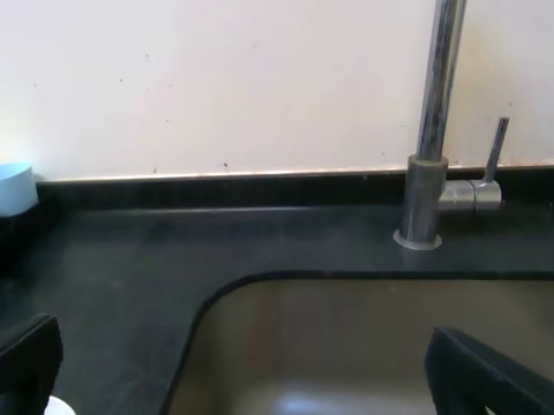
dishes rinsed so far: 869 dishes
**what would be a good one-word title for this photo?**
sink

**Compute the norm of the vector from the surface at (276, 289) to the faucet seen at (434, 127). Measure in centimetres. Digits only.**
21.1

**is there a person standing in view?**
no, nobody's there

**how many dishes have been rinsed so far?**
869 dishes have been rinsed so far.

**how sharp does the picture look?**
it's a bit soft and grainy, without much fine detail.

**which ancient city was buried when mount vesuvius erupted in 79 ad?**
pompeii

